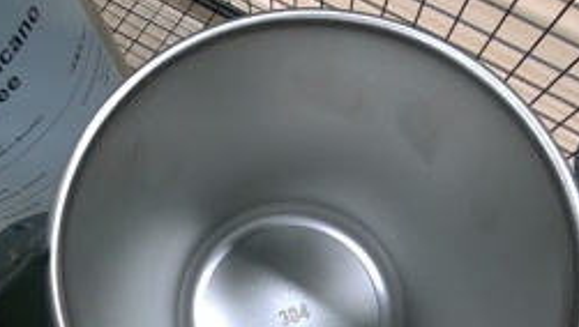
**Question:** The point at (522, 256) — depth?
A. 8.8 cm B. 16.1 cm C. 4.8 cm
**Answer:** A

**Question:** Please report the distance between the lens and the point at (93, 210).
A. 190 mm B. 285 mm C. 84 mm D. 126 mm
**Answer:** C

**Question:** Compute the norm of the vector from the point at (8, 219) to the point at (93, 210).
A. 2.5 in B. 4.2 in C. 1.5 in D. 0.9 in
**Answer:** A

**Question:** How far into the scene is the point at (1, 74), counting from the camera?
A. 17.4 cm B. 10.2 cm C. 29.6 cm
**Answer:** B

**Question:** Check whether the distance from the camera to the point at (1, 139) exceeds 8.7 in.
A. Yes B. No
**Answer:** B

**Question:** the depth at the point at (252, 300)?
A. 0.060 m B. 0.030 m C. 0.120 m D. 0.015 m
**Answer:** C

